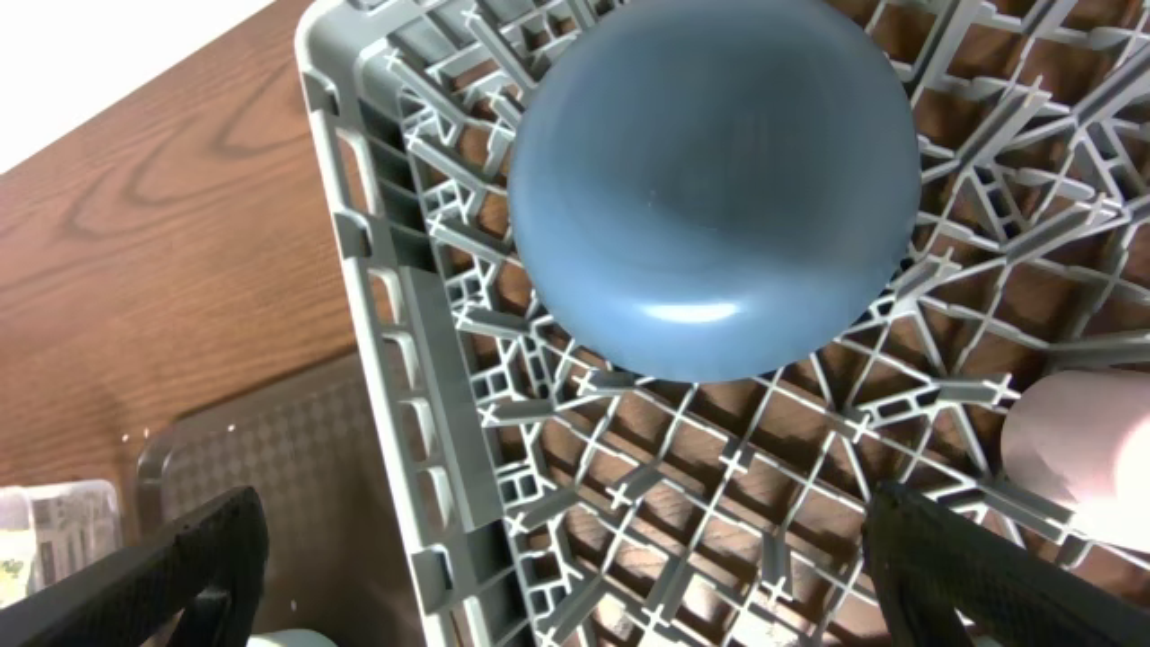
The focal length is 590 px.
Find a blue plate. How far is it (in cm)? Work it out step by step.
Location: (708, 180)
Opposite edges: (509, 191), (919, 191)
Span in pixels = 919 - 509 = 410 px
True span ~ 18.1 cm
Distance from the camera = focal length * true span / span in pixels = 590 * 18.1 / 410 = 26.0 cm
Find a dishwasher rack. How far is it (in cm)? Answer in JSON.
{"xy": [389, 360], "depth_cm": 32.6}
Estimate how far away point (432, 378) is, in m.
0.343
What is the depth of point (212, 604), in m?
0.079
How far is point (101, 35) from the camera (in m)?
0.487
